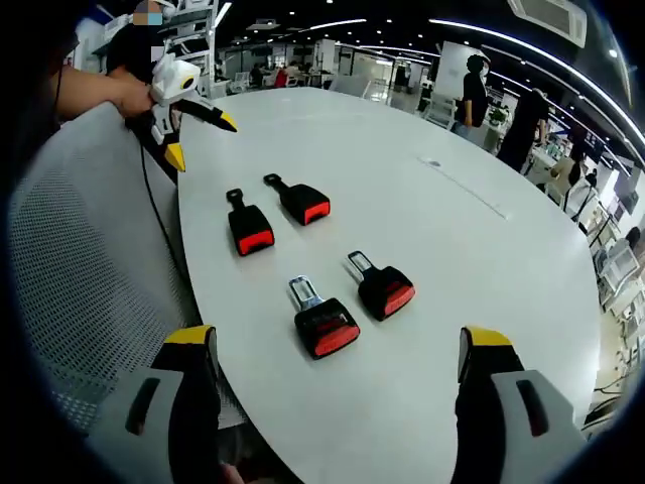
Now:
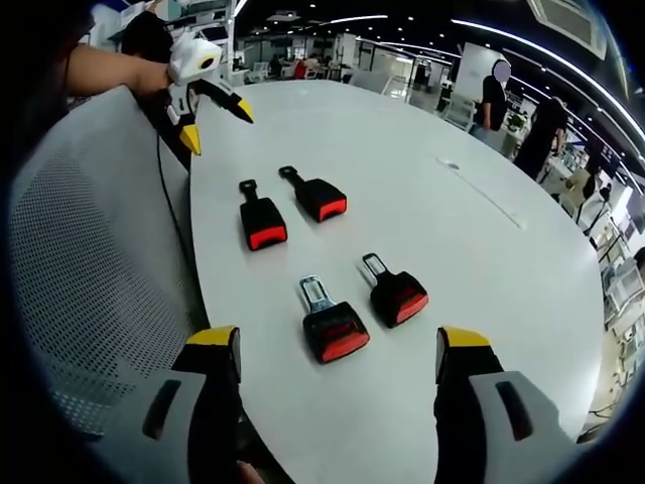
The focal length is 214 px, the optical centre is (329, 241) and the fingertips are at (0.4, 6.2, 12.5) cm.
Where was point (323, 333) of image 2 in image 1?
[315, 330]
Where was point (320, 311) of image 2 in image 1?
[310, 308]
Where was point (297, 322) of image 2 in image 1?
[289, 320]
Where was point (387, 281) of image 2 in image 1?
[373, 276]
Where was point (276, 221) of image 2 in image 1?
[263, 226]
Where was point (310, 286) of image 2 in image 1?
[300, 286]
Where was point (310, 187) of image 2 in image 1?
[295, 192]
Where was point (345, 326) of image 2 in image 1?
[335, 321]
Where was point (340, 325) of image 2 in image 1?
[330, 320]
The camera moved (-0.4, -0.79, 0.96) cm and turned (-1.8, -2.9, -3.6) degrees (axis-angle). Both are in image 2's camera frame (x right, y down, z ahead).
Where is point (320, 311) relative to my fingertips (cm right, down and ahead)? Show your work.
Match in image 1: (310, 308)
Lens distortion: small
With the camera's turn undone = (310, 308) rotated by (1.8, 2.9, 3.6) degrees = (317, 299)
Shift in y = 299 − 311 = -12 px
Pixels from centre = 299 − 241 = 58 px
Depth = (focal length × move down − pixels from centre × move ahead) ÷ shift = (214 × (-0.79) − 58 × 0.96) ÷ (-12) = (-169.06 − 55.68) ÷ (-12) = -224.74 ÷ (-12) = 18.7 cm
Right of the camera ≈ -0.8 cm
Down from the camera ≈ 6.4 cm
Offset = (right, down, depth) − fingertips = (-0.8, 6.4, 18.7) − (0.4, 6.2, 12.5) = (-1.2, 0.2, 6.2) cm
Between the fingers? no
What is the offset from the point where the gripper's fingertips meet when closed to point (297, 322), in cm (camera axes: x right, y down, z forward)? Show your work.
Match in image 1: (289, 320)
Lens distortion: small
With the camera's turn undone = (289, 320) rotated by (1.8, 2.9, 3.6) degrees = (296, 310)
Shift in y = 310 − 322 = -12 px
Pixels from centre = 310 − 241 = 69 px
Depth = (focal length × move down − pixels from centre × move ahead) ÷ shift = (214 × (-0.79) − 69 × 0.96) ÷ (-12) = (-169.06 − 66.24) ÷ (-12) = -235.3 ÷ (-12) = 19.6 cm
Right of the camera ≈ -3.1 cm
Down from the camera ≈ 7.9 cm
Offset = (right, down, depth) − fingertips = (-3.1, 7.9, 19.6) − (0.4, 6.2, 12.5) = (-3.5, 1.7, 7.1) cm
Between the fingers? no
